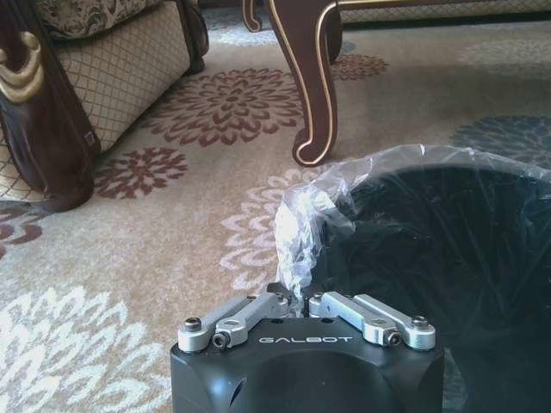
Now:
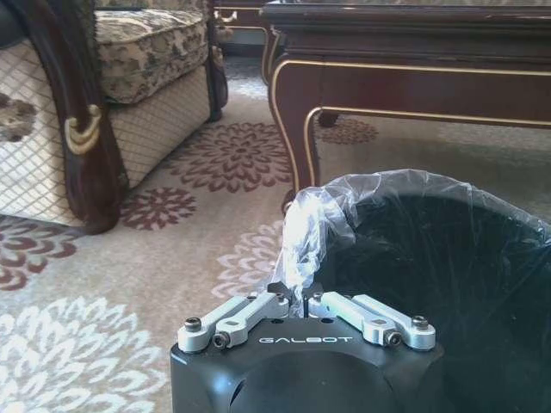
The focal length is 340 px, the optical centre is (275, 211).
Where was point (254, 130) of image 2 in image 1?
[244, 76]
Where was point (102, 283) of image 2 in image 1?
[78, 268]
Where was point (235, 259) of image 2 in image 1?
[244, 220]
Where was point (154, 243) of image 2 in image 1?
[140, 213]
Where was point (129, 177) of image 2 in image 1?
[99, 137]
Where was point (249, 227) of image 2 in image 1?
[255, 181]
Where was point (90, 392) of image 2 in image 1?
out of view
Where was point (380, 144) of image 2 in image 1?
[393, 76]
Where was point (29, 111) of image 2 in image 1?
out of view
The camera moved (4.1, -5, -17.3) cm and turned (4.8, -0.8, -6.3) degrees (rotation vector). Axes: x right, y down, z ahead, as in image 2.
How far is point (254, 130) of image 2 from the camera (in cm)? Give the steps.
In image 1: (244, 76)
Lens distortion: small
With the camera's turn undone = (244, 76) rotated by (-4.8, 0.8, 6.3) degrees = (263, 106)
Shift in y = 106 - 130 = -24 px
Pixels from centre = 106 - 211 = -105 px
Depth = (focal length * move down - pixels from centre * move ahead) / shift = (340 * (-5) - (-105) * (-17.3)) / (-24) = (-1700 - 1816.5) / (-24) = -3516.5 / (-24) = 146.5 cm
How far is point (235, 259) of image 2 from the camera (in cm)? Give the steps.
In image 1: (244, 220)
Lens distortion: small
With the camera's turn undone = (244, 220) rotated by (-4.8, 0.8, 6.3) degrees = (246, 245)
Shift in y = 245 - 259 = -14 px
Pixels from centre = 245 - 211 = 34 px
Depth = (focal length * move down - pixels from centre * move ahead) / shift = (340 * (-5) - 34 * (-17.3)) / (-14) = (-1700 - (-588.2)) / (-14) = -1111.8 / (-14) = 79.4 cm
